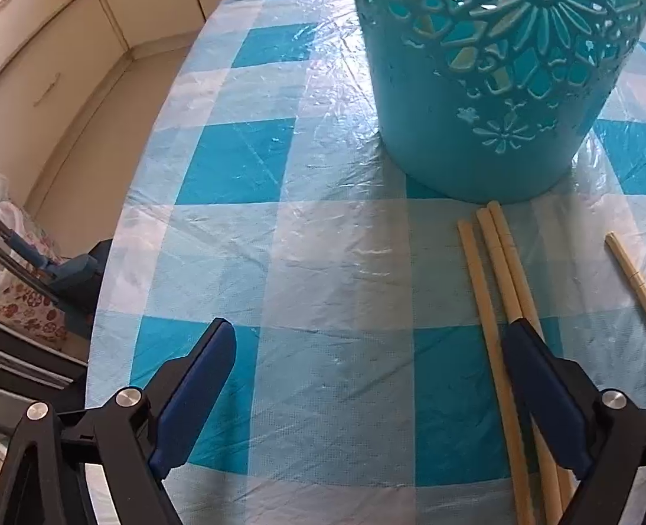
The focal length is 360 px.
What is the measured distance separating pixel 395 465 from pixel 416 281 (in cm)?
6.7

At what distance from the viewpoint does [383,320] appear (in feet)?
0.418

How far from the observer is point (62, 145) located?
903mm

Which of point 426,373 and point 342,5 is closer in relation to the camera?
point 426,373

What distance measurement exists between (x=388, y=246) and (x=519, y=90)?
77 mm

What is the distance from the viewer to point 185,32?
39.83 inches

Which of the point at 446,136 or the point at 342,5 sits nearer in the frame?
the point at 446,136

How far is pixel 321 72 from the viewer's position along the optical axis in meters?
0.197

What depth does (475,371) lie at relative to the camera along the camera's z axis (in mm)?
113

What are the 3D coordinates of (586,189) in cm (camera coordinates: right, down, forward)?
(12.1, -3.1, 13.4)

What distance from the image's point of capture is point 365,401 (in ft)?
0.379

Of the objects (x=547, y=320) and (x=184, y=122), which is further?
(x=184, y=122)

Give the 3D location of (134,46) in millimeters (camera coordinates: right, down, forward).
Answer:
(-746, -775, 1061)

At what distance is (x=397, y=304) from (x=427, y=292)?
0.012m

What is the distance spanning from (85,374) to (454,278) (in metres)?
0.438

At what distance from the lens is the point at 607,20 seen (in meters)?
0.054

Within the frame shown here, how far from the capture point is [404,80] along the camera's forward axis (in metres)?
0.107

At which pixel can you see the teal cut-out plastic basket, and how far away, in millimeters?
(494,35), 70 millimeters
